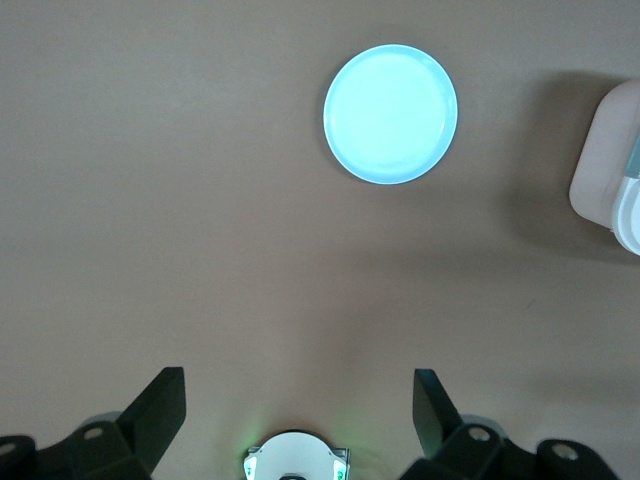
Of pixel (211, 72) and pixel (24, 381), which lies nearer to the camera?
pixel (211, 72)
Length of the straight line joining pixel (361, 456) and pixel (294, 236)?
approx. 17.4 inches
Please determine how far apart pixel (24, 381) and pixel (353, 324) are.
approx. 22.9 inches
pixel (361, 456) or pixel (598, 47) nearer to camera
pixel (598, 47)
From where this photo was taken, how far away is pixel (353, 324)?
approx. 25.4 inches
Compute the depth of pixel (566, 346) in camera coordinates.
approx. 26.0 inches
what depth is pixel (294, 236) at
approx. 23.7 inches
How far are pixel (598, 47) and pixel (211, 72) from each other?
approx. 21.0 inches
